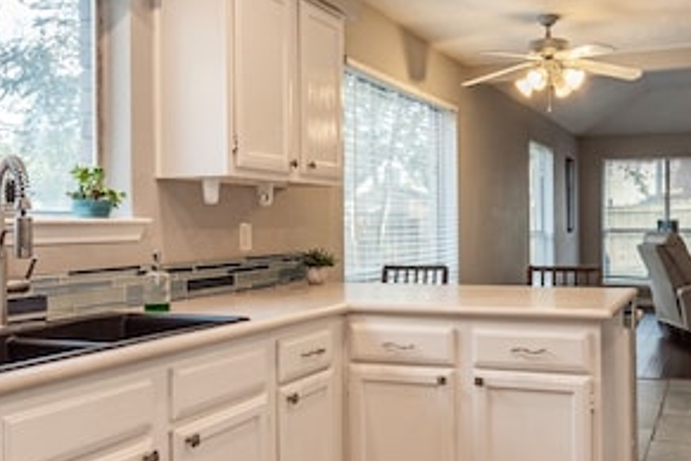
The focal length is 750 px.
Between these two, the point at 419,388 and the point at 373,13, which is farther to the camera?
the point at 373,13

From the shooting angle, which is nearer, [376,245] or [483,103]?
[376,245]

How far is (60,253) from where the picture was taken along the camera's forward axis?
245cm

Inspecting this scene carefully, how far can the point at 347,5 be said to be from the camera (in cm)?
349

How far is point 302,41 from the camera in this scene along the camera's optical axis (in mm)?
3181

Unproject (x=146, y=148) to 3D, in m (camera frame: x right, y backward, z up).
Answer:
(-0.71, -2.83, 0.30)

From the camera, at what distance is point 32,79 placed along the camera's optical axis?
2585mm

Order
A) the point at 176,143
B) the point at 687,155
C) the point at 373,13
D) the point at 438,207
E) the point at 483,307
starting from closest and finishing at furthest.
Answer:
the point at 483,307 → the point at 176,143 → the point at 373,13 → the point at 438,207 → the point at 687,155

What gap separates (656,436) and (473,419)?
1.88 metres

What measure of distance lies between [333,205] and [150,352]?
7.79 feet

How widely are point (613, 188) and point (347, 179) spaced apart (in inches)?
278

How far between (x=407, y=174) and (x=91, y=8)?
2.85m

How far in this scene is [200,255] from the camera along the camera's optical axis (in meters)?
3.06

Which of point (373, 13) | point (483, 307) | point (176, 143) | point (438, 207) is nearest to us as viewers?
point (483, 307)

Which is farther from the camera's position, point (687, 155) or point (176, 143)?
point (687, 155)

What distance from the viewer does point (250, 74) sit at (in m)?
2.86

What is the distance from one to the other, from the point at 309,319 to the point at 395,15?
2878 mm

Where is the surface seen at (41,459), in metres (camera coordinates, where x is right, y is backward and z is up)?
(-0.59, -1.57, -0.45)

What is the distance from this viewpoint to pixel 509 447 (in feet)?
7.88

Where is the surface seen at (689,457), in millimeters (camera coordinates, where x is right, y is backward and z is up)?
(1666, -3442, -1095)

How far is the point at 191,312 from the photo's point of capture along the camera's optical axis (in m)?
2.52

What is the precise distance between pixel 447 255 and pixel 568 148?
4.85m

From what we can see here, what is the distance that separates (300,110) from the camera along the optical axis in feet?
10.4
